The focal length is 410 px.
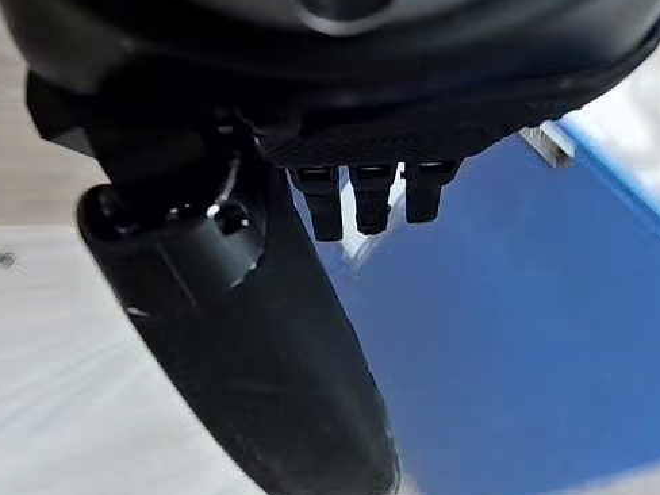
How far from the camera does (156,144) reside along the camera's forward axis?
0.059 meters

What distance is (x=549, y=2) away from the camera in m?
0.048

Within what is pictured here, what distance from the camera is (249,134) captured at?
0.206ft

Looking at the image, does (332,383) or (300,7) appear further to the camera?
(332,383)

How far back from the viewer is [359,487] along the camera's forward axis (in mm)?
87

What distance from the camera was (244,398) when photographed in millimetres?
68

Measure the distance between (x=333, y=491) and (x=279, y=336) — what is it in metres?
0.043

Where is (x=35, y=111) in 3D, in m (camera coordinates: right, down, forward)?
(-0.045, -0.020, 0.063)

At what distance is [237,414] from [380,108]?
55mm

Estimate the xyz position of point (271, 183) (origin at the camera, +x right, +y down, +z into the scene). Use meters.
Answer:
(-0.010, -0.010, 0.067)

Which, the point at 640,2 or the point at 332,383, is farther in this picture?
the point at 332,383

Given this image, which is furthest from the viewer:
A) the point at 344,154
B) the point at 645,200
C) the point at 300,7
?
the point at 645,200

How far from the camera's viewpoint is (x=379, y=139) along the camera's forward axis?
67 mm

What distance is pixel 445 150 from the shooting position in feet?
0.236

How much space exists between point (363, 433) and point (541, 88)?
0.068 meters

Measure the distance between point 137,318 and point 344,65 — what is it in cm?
4.6

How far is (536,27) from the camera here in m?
0.050
